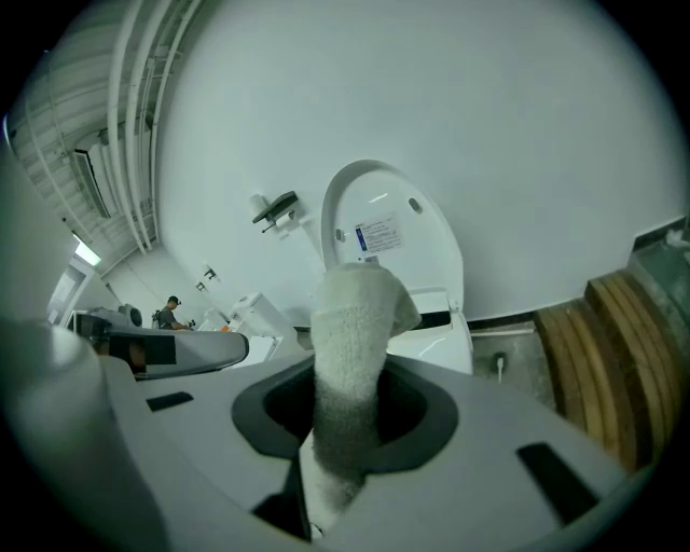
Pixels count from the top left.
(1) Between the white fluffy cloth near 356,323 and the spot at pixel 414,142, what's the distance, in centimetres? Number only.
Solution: 61.9
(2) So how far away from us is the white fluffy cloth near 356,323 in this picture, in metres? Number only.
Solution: 0.076
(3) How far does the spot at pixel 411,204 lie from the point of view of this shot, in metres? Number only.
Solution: 0.407
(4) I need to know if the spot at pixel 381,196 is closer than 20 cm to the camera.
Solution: Nope
